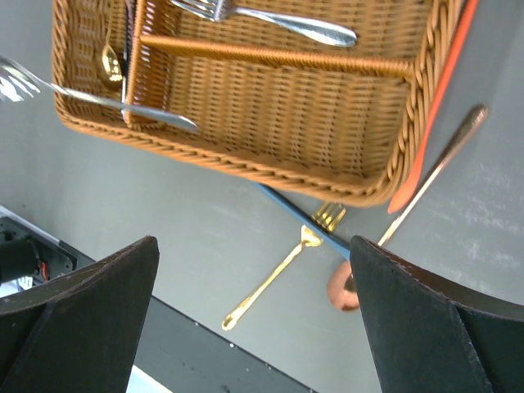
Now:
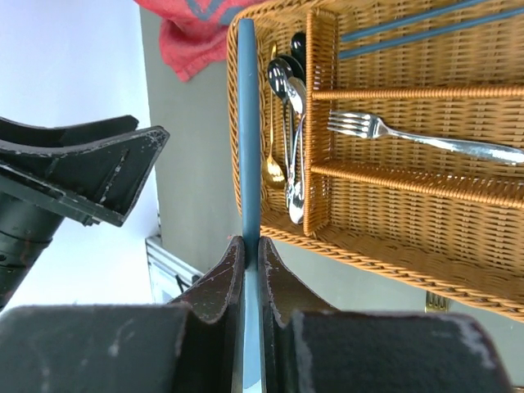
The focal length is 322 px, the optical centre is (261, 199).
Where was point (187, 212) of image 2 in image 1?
[4, 132]
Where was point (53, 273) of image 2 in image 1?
out of view
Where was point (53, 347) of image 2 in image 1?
on the gripper
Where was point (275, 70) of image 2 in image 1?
out of view
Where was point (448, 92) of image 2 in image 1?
out of view
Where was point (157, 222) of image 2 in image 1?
out of view
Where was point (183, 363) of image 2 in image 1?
on the gripper
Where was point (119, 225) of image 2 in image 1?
out of view
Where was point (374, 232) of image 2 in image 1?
[210, 135]
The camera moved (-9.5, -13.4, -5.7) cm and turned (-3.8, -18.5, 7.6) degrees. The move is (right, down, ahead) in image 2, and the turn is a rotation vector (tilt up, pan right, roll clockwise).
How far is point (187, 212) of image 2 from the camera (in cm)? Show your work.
In image 1: (4, 132)
Lens distortion: small
Corrected for the turn = (4, 132) rotated by (3.8, 18.5, -7.6) degrees = (135, 146)
Shift in y = 146 − 212 = -66 px
Pixels from centre = 146 − 199 = -53 px
Depth = (focal length × move down − pixels from centre × move ahead) / shift = (322 × (-13.4) − (-53) × (-5.7)) / (-66) = (-4314.8 − 302.1) / (-66) = -4616.9 / (-66) = 70.0 cm
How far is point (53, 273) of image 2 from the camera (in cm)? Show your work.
In image 1: out of view, so can't triangulate
Estimated depth ≈ 70.6 cm
